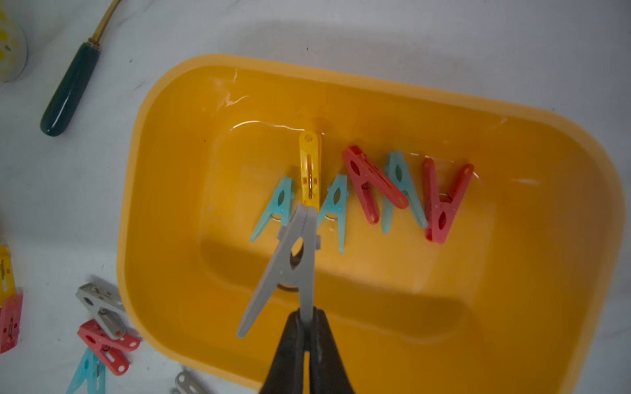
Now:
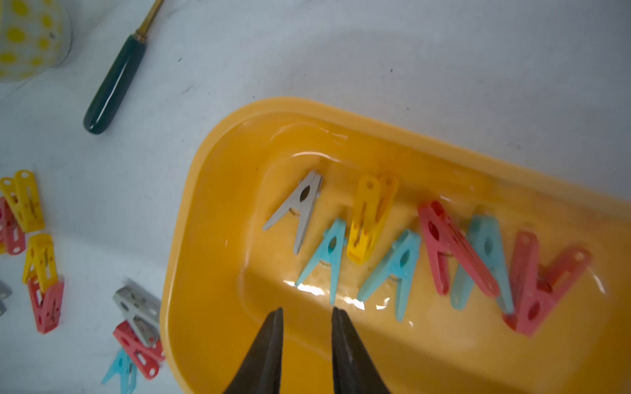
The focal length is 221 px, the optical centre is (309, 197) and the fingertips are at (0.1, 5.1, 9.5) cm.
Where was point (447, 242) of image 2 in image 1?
[365, 174]
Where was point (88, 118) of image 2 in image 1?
[45, 122]
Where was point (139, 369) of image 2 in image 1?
[108, 367]
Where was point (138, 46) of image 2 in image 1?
[91, 52]
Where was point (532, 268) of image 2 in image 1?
[433, 185]
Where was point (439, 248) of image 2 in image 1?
[361, 181]
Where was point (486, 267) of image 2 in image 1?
[399, 190]
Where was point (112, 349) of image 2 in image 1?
[77, 356]
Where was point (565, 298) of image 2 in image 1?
[462, 203]
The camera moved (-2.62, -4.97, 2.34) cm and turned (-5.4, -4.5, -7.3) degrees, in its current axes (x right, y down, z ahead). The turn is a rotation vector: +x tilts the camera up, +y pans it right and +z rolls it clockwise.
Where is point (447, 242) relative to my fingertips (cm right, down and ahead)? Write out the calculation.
In image 1: (365, 174)
Lens distortion: small
Without the rotation = (365, 174) rotated by (5.4, 4.5, 7.3) degrees = (389, 161)
Parallax in y = 161 − 242 = -81 px
Pixels from centre = 161 − 197 = -36 px
Depth = (focal length × move down − pixels from centre × move ahead) ÷ parallax = (221 × (-4.97) − (-36) × 2.34) ÷ (-81) = (-1098.37 − (-84.24)) ÷ (-81) = -1014.13 ÷ (-81) = 12.5 cm
Right of the camera ≈ 7.8 cm
Down from the camera ≈ 2.4 cm
From the fingertips = (right, down, depth) − fingertips = (7.8, 2.4, 12.5) − (0.1, 5.1, 9.5) = (7.7, -2.7, 3.0) cm
Between the fingers? no
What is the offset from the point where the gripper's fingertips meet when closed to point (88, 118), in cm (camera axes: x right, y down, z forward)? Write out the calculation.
In image 1: (45, 122)
Lens distortion: small
Without the rotation = (45, 122) rotated by (5.4, 4.5, 7.3) degrees = (86, 74)
Parallax in y = 74 − 118 = -44 px
Pixels from centre = 74 − 197 = -123 px
Depth = (focal length × move down − pixels from centre × move ahead) ÷ parallax = (221 × (-4.97) − (-123) × 2.34) ÷ (-44) = (-1098.37 − (-287.82)) ÷ (-44) = -810.55 ÷ (-44) = 18.4 cm
Right of the camera ≈ -18.4 cm
Down from the camera ≈ -6.1 cm
From the fingertips = (right, down, depth) − fingertips = (-18.4, -6.1, 18.4) − (0.1, 5.1, 9.5) = (-18.5, -11.2, 8.9) cm
Between the fingers? no
